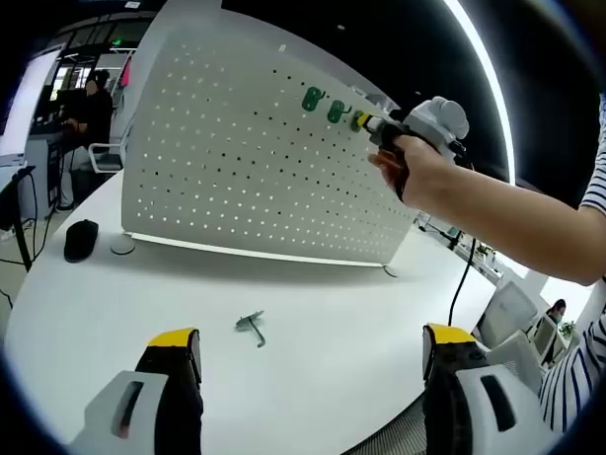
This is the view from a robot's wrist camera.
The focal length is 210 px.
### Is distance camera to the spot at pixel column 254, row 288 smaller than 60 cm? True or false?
true

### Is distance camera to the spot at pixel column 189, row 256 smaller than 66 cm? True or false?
true

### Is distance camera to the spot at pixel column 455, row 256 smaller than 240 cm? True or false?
true

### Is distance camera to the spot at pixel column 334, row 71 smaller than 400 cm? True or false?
true

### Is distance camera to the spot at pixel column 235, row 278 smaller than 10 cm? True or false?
false

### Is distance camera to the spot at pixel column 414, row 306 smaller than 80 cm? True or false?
true

